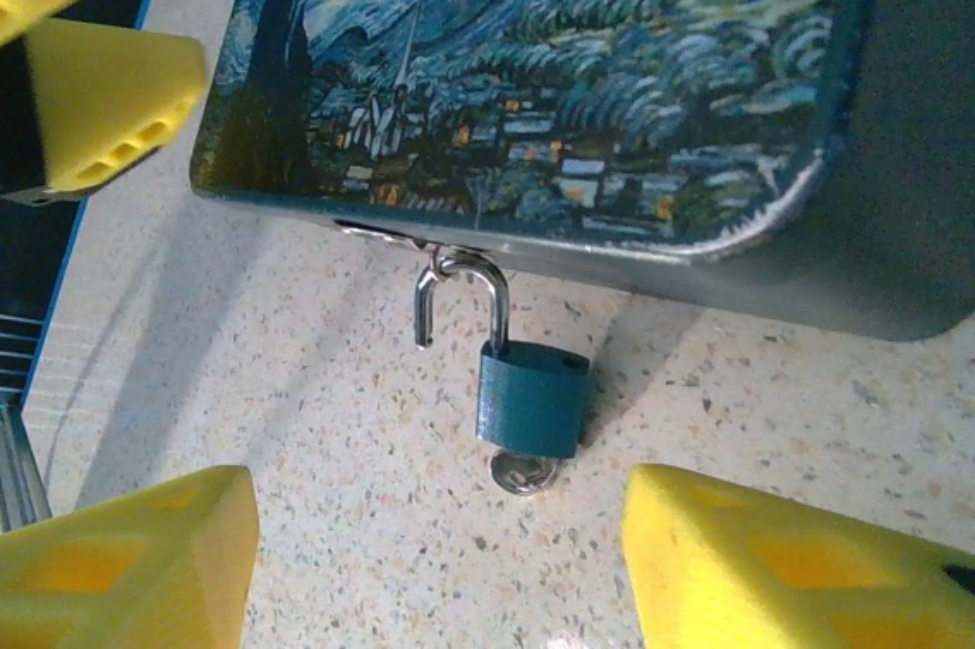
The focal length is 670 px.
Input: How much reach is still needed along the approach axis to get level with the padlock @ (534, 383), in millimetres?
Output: 52 millimetres
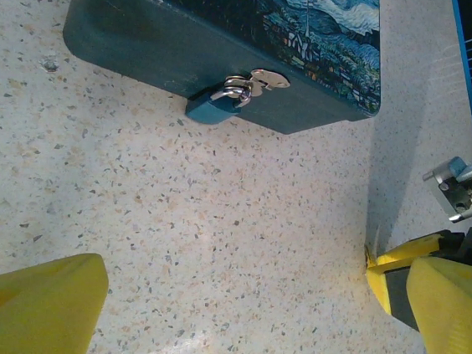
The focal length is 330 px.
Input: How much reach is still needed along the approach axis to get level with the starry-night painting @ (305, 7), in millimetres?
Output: 119 millimetres
